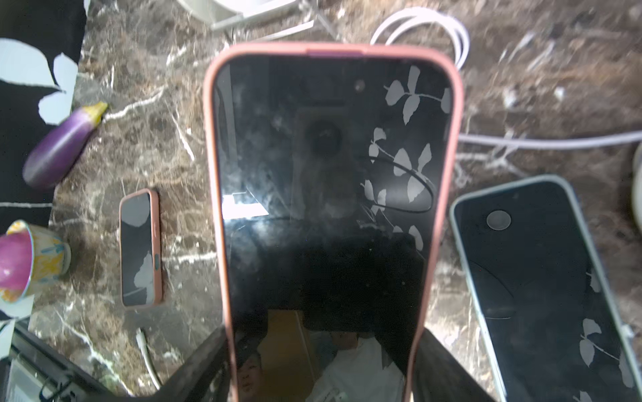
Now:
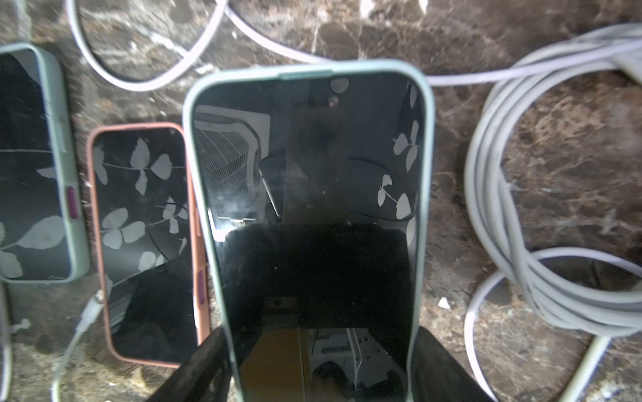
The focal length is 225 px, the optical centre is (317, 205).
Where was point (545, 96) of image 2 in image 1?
out of view
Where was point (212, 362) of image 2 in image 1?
on the gripper
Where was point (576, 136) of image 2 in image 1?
out of view
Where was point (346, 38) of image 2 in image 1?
[494, 121]
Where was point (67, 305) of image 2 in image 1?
hidden
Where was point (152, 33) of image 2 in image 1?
hidden
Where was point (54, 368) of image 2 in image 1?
hidden
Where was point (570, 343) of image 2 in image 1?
out of view
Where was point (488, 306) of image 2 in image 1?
out of view
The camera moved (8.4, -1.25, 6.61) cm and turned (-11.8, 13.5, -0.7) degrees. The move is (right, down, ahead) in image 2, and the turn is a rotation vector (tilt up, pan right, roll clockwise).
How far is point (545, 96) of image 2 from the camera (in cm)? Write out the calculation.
Match in image 1: out of view, so can't triangulate
Depth ≈ 11.8 cm
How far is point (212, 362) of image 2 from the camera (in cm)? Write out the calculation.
Match in image 1: it moves with the camera, so can't triangulate
Depth ≈ 7.5 cm
